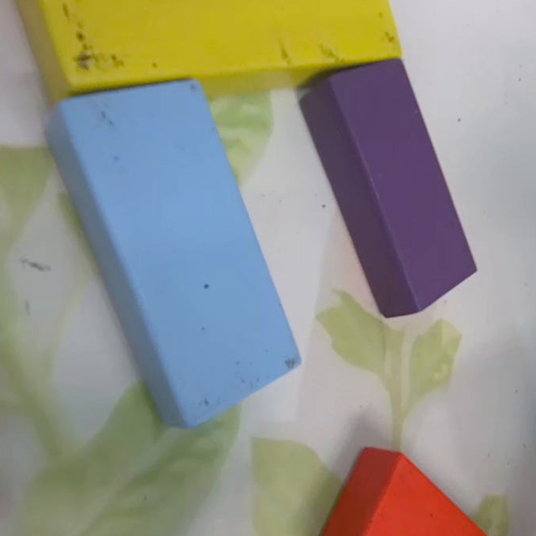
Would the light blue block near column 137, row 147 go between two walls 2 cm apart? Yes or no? No.
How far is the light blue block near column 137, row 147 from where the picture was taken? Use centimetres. ~10.2 cm.
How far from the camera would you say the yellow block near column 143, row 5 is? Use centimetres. ~10.6 cm.
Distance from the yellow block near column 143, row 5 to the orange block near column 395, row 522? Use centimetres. ~12.1 cm.
